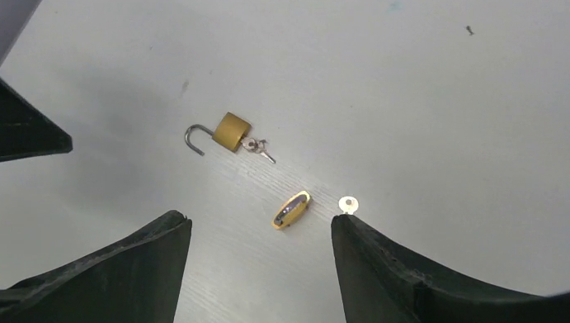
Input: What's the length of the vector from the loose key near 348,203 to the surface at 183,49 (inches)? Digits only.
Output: 10.7
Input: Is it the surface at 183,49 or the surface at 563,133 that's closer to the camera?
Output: surface at 563,133
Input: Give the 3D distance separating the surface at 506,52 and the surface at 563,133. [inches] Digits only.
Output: 3.9
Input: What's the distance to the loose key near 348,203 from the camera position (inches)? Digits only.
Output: 14.9
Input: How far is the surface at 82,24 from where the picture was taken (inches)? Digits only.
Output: 18.4
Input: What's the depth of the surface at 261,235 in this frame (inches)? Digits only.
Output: 15.1
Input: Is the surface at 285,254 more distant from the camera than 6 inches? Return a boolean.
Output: true
